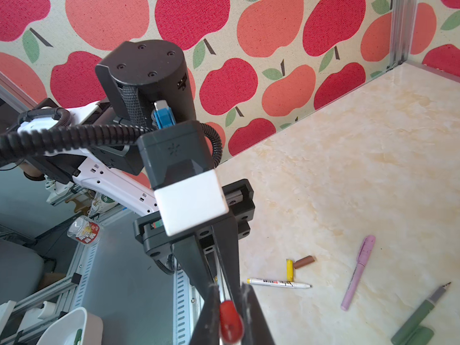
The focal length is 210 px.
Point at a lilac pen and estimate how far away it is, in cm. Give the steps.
Location: (357, 274)
Edges: (343, 310), (371, 235)
Span in the image = √((371 − 343)² + (310 − 235)²) = 80 px
Real span ≈ 13.6 cm
Depth = focal length × real span / span in the image = 210 × 13.6 / 80 = 35.7 cm
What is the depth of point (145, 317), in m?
0.51
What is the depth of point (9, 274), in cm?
126.1
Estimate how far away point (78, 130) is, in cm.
10.3
